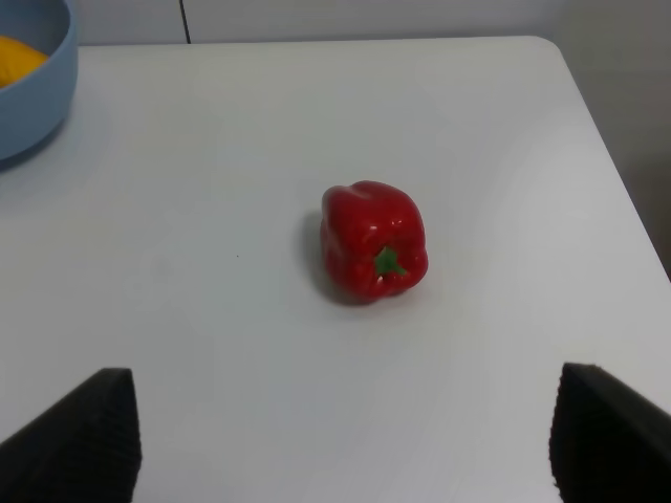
depth reading for the mango-like fruit at <19, 59>: 52.3 cm
range the spot at <276, 258> to the mango-like fruit at <19, 59>: 27.0 cm
the spot at <276, 258> or the spot at <583, 21> in front: the spot at <276, 258>
the spot at <101, 30> vs the spot at <617, 216> nearer: the spot at <617, 216>
d(the spot at <583, 21>, the spot at <617, 216>): 28.4 cm
the spot at <429, 133> distance from the spot at <101, 30>: 35.2 cm
the spot at <469, 47> distance from lens: 67.7 cm
spatial distance the spot at <469, 47> to the spot at <194, 118>: 30.0 cm
